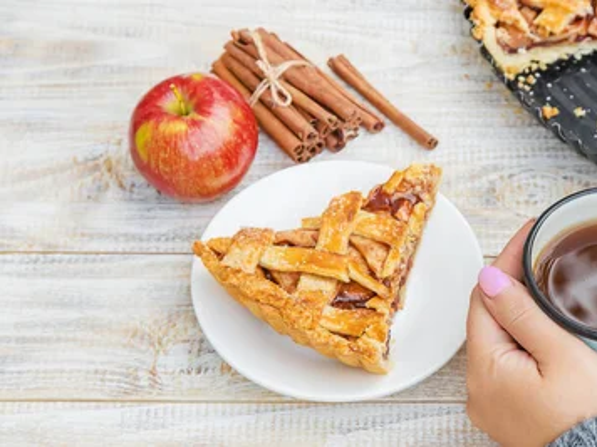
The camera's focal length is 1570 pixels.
Compute the norm of the vector from the apple pie seen at column 332, row 268 to the white ceramic plate seen at column 410, row 325. Report lengths in millimeters. Reply in plain English.

In the real scene, the apple pie seen at column 332, row 268 and the white ceramic plate seen at column 410, row 325 are separated by 55 millimeters, point to point.

How far does the camera sit from pixel column 396, row 203? Report lengths in millimeters. Reply in plain English.

Pixel column 396, row 203 appears at a camera distance of 887 millimeters.

dist the red apple seen at column 193, row 138 to the cinnamon stick seen at column 301, row 76? Report lengths in millimeters. Reply in plain English.

Taking depth into account, the red apple seen at column 193, row 138 and the cinnamon stick seen at column 301, row 76 are 97 millimeters apart.

how far between pixel column 584, row 298 and pixel column 396, row 203
Report lengths in millimeters. Reply in plain English.

As the crow flies, pixel column 584, row 298 to pixel column 396, row 203 is 176 millimeters.

Guess how far the apple pie seen at column 332, row 268 is from the lens. Report lengths in millimeters. Reply in plain English.

The depth at the apple pie seen at column 332, row 268 is 858 millimeters.

What distance separates the white ceramic plate from the camera? Report lengths in millimeters. Reply in plain English.

From where the picture was taken, the white ceramic plate is about 875 millimeters away.

Report the depth value at the red apple seen at column 193, row 138. Report lengths in millimeters. Reply in plain English.

The distance between the lens and the red apple seen at column 193, row 138 is 895 millimeters.

